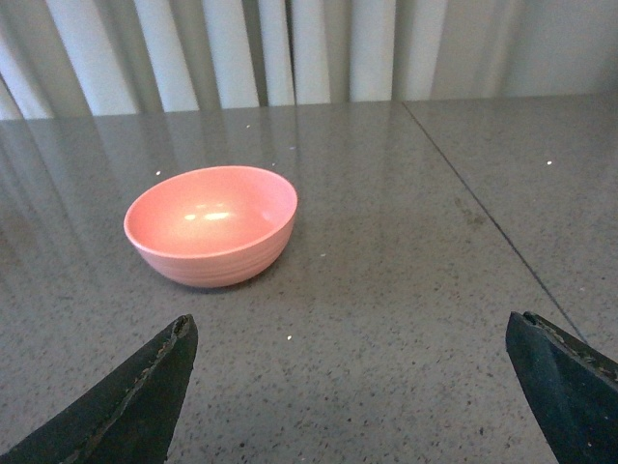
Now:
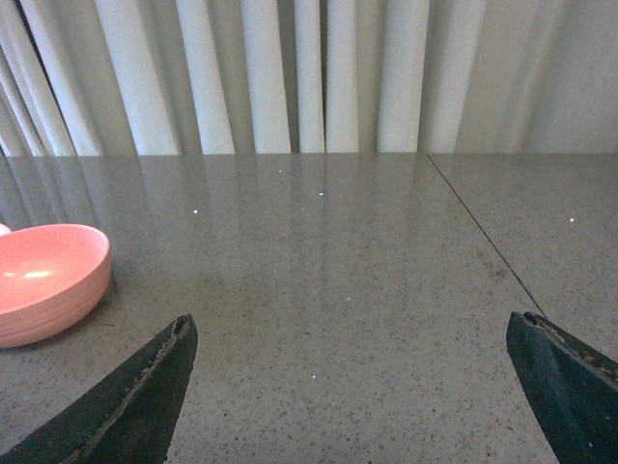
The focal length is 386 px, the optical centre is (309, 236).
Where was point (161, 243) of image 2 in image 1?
[122, 208]
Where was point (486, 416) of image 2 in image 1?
[466, 364]
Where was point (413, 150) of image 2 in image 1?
[388, 98]
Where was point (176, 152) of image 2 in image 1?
[134, 111]
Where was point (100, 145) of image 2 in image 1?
[50, 107]
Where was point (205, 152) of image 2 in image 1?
[166, 110]
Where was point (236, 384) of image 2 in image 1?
[207, 350]
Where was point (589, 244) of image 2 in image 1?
[566, 186]
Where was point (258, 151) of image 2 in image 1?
[223, 106]
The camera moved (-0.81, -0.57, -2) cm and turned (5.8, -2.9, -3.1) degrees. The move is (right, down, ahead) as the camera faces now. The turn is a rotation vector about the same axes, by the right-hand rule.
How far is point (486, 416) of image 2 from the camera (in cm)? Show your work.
Match in image 1: (466, 364)
Lens distortion: small
Without the rotation = (466, 364) rotated by (-5.8, 2.9, 3.1) degrees = (488, 422)
Disparity in y = 422 - 416 = 6 px, too small to triangulate
Depth ~ 24.8 cm
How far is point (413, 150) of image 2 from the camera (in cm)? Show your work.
Match in image 1: (388, 98)
Lens distortion: small
Without the rotation = (388, 98) rotated by (-5.8, 2.9, 3.1) degrees = (412, 144)
Disparity in y = 144 - 150 = -6 px, too small to triangulate
Depth ~ 71.6 cm
